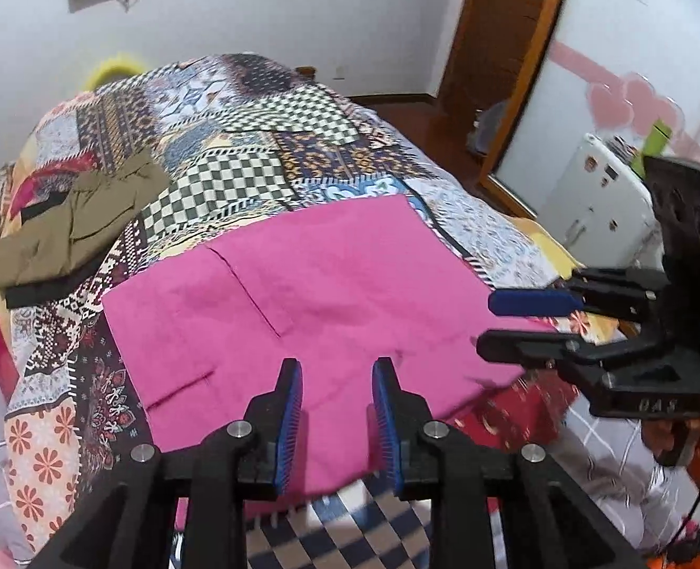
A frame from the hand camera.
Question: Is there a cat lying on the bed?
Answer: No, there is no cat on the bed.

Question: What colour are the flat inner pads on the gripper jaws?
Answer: The pads are blue.

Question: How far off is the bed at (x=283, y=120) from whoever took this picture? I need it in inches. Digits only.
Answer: 19.8

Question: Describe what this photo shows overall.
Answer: A bed with a patchwork-style cover has a few pieces of clothing or cloth laid out on it. Black gripper jaws reach in from the bottom and right edges. Behind the bed are pale walls, a brown doorway and a small white cabinet-like object.

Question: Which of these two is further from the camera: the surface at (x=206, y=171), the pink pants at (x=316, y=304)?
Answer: surface at (x=206, y=171)

